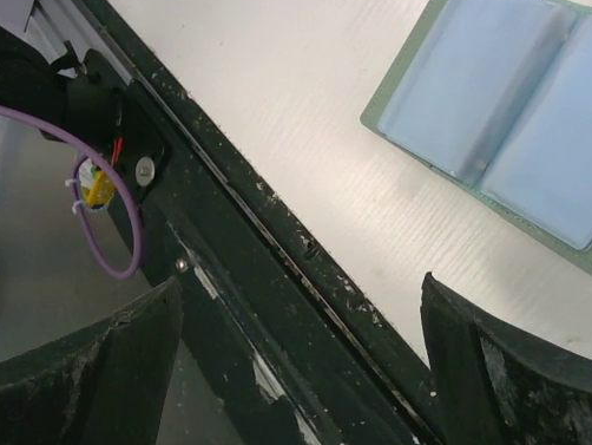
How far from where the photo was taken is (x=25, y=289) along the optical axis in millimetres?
620

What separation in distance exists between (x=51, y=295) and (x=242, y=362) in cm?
33.4

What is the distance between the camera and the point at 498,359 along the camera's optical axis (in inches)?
3.24

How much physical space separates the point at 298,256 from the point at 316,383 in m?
0.088

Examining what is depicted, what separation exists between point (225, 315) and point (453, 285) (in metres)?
0.188

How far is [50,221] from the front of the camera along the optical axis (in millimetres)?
581

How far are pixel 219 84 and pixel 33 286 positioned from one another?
0.399 m

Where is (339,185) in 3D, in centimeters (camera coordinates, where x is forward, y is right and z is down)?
(30.6, 2.9, -2.4)

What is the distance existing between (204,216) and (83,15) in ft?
1.096

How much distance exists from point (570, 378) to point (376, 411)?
23.5 centimetres

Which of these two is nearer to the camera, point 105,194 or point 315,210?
point 315,210

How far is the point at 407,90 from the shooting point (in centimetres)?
26.6

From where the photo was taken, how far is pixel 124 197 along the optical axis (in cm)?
43.1

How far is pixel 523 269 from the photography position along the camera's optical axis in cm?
23.0

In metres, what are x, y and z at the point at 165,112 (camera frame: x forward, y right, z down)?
(0.444, -0.122, -0.103)

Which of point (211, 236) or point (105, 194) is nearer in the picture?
point (211, 236)

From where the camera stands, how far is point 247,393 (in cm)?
35.2

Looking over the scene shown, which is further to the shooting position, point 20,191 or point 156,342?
point 20,191

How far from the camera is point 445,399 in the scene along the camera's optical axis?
0.384ft

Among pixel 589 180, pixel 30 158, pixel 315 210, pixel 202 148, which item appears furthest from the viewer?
pixel 30 158

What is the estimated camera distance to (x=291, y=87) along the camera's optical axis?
337 millimetres

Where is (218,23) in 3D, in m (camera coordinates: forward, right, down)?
(0.393, -0.065, -0.167)

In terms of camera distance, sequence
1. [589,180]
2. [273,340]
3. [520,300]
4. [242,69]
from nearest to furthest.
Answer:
[589,180], [520,300], [273,340], [242,69]
